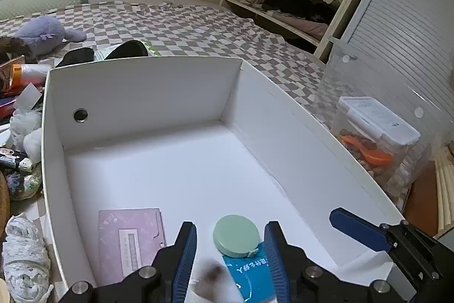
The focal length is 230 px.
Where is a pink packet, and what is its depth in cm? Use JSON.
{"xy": [128, 243], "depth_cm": 19.6}
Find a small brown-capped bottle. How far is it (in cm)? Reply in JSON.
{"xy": [210, 282], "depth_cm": 20.2}
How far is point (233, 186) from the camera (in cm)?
29.6
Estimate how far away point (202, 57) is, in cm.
27.2
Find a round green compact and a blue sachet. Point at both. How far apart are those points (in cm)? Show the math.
Round green compact: pixel (237, 236), depth ≈ 22.9 cm
Blue sachet: pixel (253, 277), depth ≈ 20.4 cm
Offset in the image plane ≈ 3.8 cm
Depth offset = 22.9 − 20.4 = 2.5 cm
Distance = √(offset in the image plane² + depth offset²) = √(3.8² + 2.5²) = 4.5 cm
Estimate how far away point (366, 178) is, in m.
0.208
